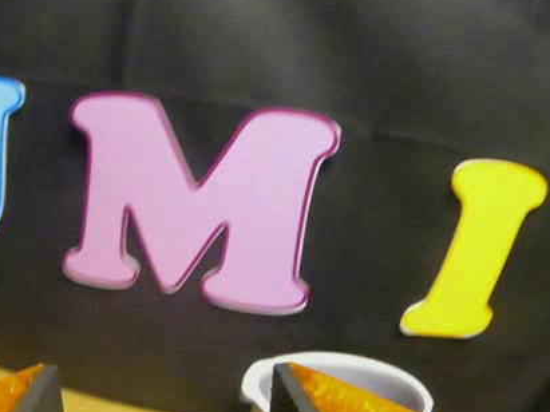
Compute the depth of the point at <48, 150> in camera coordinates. 524 mm.
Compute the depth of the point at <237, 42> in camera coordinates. 487 mm.
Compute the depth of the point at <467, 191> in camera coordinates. 535 mm.
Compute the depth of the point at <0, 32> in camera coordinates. 469 mm.
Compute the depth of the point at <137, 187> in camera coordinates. 534 mm.
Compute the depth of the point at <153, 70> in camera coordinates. 495 mm.
